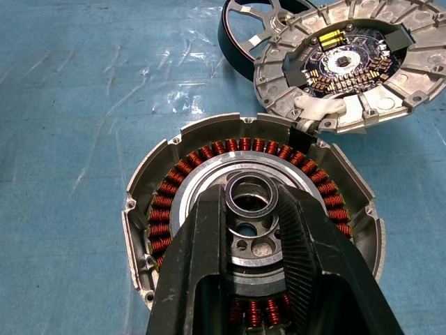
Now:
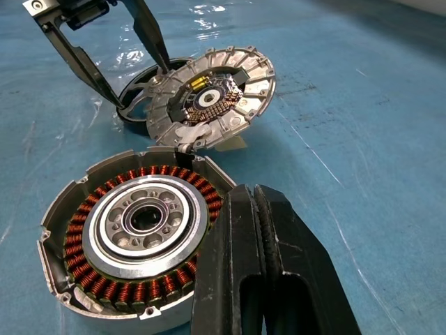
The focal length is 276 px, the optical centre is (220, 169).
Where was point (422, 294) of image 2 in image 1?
out of view
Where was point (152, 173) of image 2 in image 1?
[257, 149]
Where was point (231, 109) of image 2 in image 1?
[380, 84]
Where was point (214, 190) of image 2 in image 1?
[336, 193]
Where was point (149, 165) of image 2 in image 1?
[253, 137]
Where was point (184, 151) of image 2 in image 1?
[305, 129]
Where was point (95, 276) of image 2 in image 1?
hidden
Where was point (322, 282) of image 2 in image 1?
on the gripper
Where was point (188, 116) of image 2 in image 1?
[310, 82]
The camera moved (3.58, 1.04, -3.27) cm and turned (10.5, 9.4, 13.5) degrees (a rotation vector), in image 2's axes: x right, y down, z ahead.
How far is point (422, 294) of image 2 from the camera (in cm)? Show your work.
In image 1: out of view, so can't triangulate
Estimated depth ≈ 13.6 cm
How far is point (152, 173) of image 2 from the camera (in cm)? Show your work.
In image 1: (257, 149)
Lens distortion: small
Without the rotation = (257, 149) rotated by (-10.5, -9.4, -13.5) degrees = (212, 197)
Disparity in x = 212 - 152 = 60 px
Pixels from centre = 212 - 220 = -8 px
Depth = (focal length · move right - pixels from centre · move ahead) / disparity = (276 · 3.58 - (-8) · (-3.27)) / 60 = (988.08 - 26.16) / 60 = 961.92 / 60 = 16.0 cm
